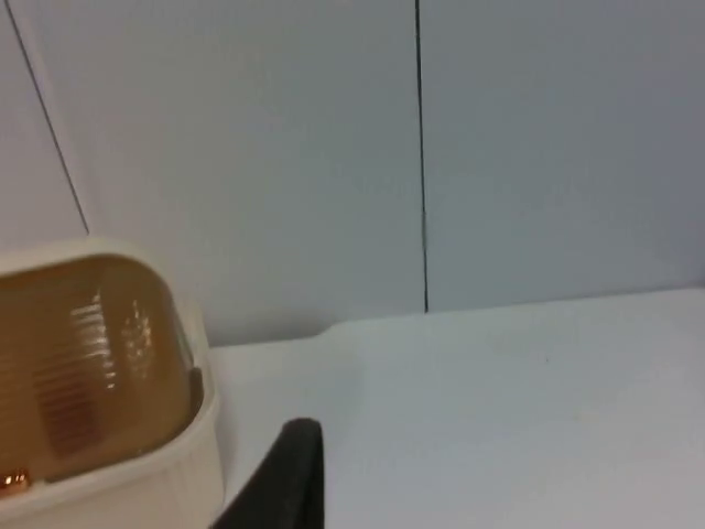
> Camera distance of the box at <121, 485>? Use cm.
54.2 cm
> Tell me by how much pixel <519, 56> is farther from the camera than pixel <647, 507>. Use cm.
9.2 cm
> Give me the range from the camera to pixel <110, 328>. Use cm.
55.6 cm
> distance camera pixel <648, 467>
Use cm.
64.2 cm
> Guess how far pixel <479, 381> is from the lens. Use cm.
76.6 cm
